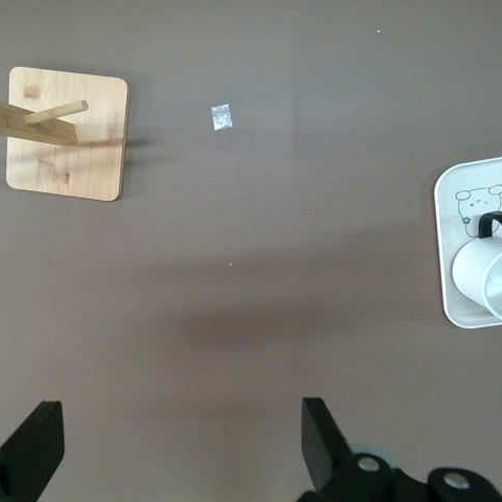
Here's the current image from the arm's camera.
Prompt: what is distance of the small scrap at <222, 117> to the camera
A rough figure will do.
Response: 526 mm

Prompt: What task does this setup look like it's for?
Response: It looks like moving the white mug between the tray and the wooden peg stand.

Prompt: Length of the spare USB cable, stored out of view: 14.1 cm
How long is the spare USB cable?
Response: 14.1 cm

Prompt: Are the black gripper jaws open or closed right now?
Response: The gripper jaws are open with nothing between them.

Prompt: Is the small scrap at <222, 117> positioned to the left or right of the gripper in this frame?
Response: right

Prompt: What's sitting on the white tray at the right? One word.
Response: Mug

